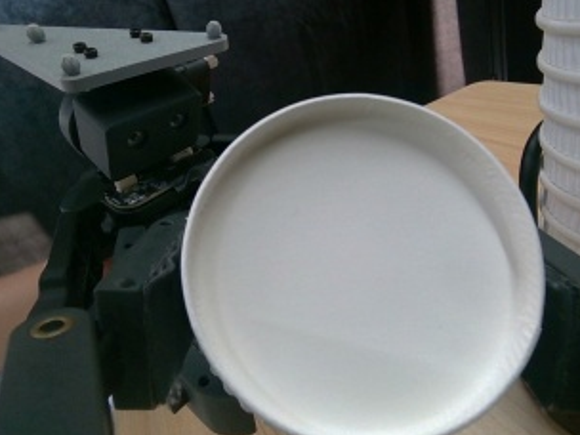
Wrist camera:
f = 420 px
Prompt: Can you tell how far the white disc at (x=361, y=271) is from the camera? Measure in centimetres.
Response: 7.6 cm

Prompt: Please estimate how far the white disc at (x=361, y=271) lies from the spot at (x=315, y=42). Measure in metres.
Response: 1.329 m

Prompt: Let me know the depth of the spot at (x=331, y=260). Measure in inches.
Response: 3.0 in

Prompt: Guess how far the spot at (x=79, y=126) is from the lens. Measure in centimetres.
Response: 15.6 cm

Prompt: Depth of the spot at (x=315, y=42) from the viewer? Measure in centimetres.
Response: 128.2 cm

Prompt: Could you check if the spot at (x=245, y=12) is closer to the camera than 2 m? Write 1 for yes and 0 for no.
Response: 1

